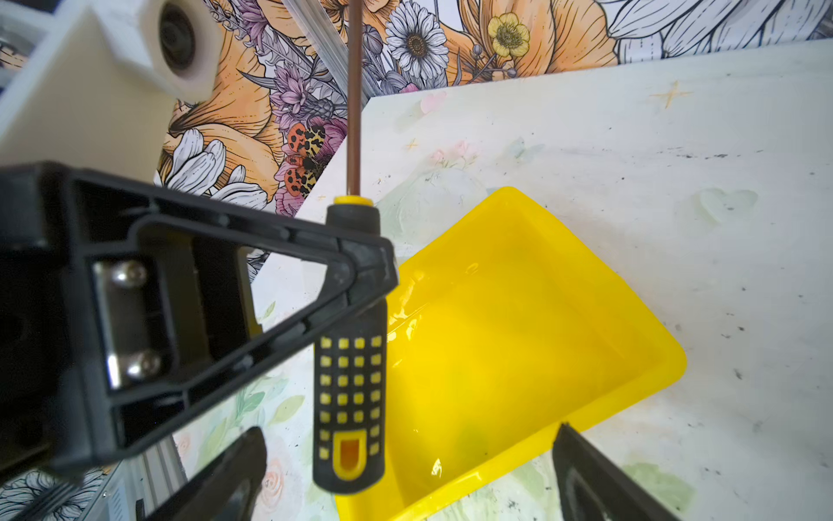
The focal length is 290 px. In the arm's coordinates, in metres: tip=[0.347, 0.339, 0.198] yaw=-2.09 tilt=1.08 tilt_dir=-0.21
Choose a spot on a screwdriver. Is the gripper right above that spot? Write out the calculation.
Screwdriver: pixel (349, 397)
Spot straight below the gripper: (511, 448)
Gap right in the image ≈ -0.011 m
Gap up in the image ≈ 0.009 m
Image right, in the arm's axes = (cos(yaw), sin(yaw)) = (cos(-2.09), sin(-2.09)) = (-0.496, -0.868)
Image up, in the arm's axes = (-sin(yaw), cos(yaw)) = (0.868, -0.496)
Move = gap right · image right + gap up · image up = -0.011 · (-0.496, -0.868) + 0.009 · (0.868, -0.496) = (0.013, 0.005) m
New position = tip + move = (0.347, 0.339) + (0.013, 0.005) = (0.360, 0.344) m
Distance to move = √(0.013² + 0.005²) = 0.014 m
Lined up (within 0.02 m)? 0.014 < 0.02, so yes
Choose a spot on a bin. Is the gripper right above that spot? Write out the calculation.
Bin: pixel (518, 338)
Spot straight below the gripper: (511, 448)
Gap right in the image ≈ 0.009 m
Gap up in the image ≈ 0.085 m
Image right, in the arm's axes = (cos(yaw), sin(yaw)) = (cos(-2.09), sin(-2.09)) = (-0.496, -0.868)
Image up, in the arm's axes = (-sin(yaw), cos(yaw)) = (0.868, -0.496)
Move = gap right · image right + gap up · image up = 0.009 · (-0.496, -0.868) + 0.085 · (0.868, -0.496) = (0.069, -0.050) m
New position = tip + move = (0.347, 0.339) + (0.069, -0.050) = (0.416, 0.289) m
Distance to move = √(0.069² + (-0.050)²) = 0.085 m
Lined up (within 0.02 m)? 0.085 ≥ 0.02, so no
